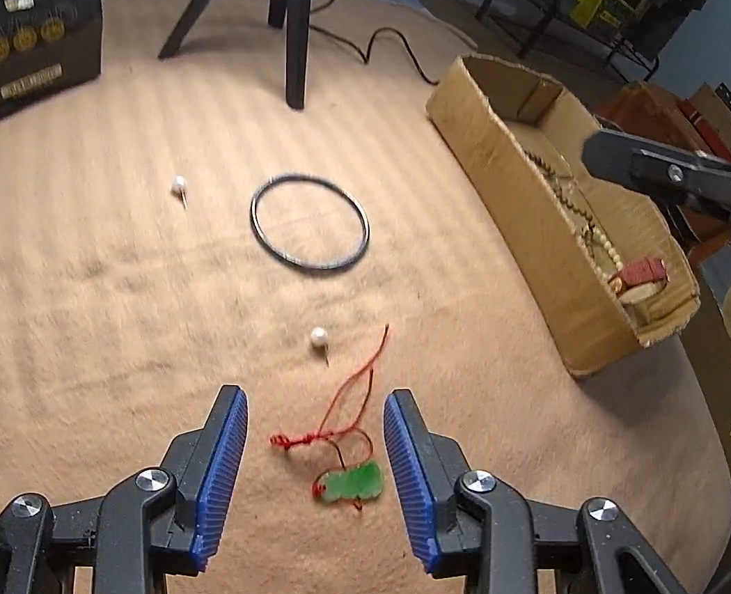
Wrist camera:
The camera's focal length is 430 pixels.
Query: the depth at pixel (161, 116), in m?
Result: 0.244 m.
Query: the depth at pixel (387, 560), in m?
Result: 0.171 m.
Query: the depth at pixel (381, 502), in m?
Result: 0.183 m.
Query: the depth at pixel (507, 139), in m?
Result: 0.265 m.
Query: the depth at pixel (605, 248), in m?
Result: 0.351 m.
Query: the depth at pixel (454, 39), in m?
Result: 0.502 m.
